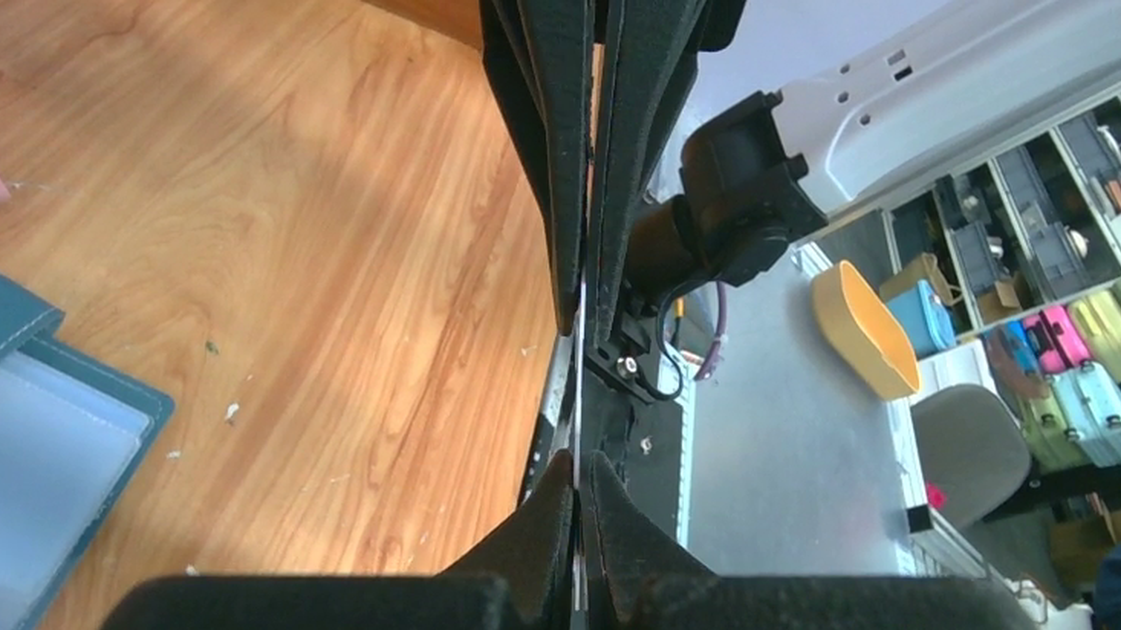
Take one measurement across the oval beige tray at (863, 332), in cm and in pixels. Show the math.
Real span: about 17.8 cm
Opposite edges: (819, 276), (912, 394)
Span in pixels = sqrt((912 - 819)^2 + (394 - 276)^2) = 150 px
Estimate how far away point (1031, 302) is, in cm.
381.3
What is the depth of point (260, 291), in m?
0.273
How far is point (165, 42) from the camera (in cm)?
28.2
